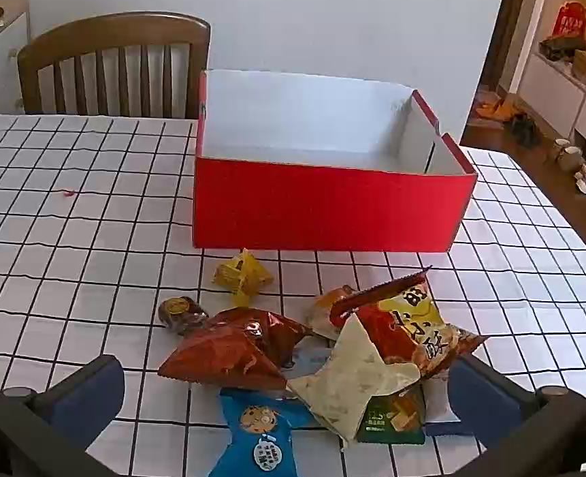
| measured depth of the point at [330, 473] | 34.4 cm |
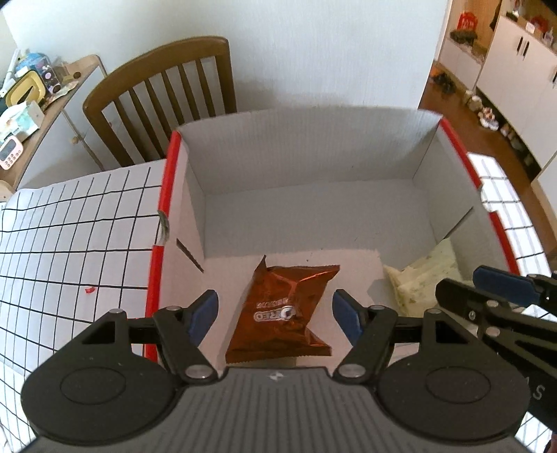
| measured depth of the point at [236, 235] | 28.8 cm |
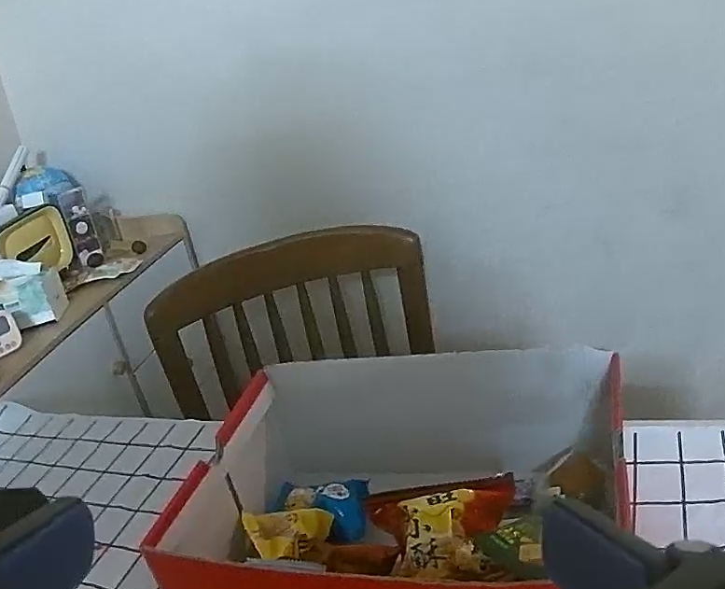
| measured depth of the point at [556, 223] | 118.1 cm |
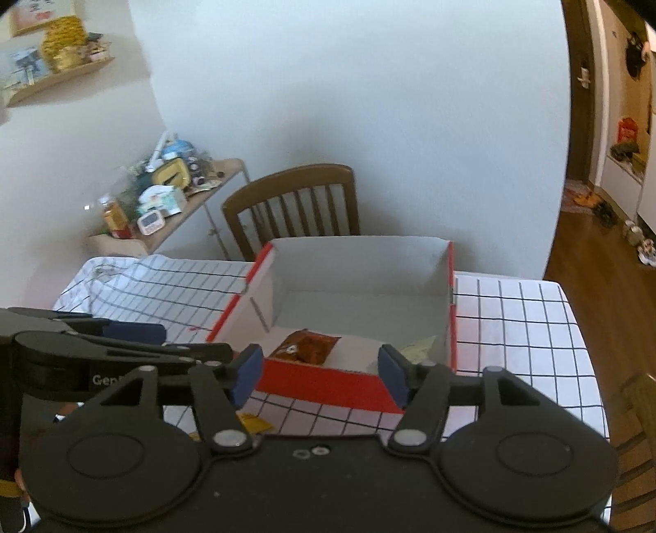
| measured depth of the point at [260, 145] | 113.0 cm |
